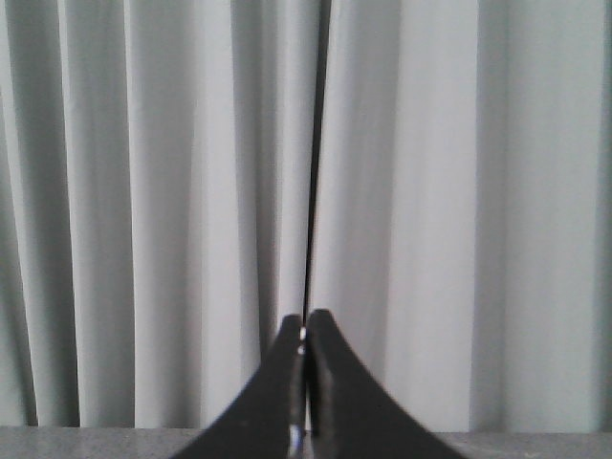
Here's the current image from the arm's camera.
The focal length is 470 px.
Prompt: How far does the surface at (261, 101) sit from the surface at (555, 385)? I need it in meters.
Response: Approx. 0.577 meters.

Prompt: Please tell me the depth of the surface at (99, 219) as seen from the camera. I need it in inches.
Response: Approx. 27.6 inches.

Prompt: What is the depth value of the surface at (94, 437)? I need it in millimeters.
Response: Approx. 663 millimeters.

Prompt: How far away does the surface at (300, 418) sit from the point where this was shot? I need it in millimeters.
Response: Approx. 74 millimeters.

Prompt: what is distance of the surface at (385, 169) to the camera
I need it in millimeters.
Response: Approx. 660 millimeters.

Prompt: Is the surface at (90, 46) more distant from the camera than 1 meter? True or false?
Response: False.

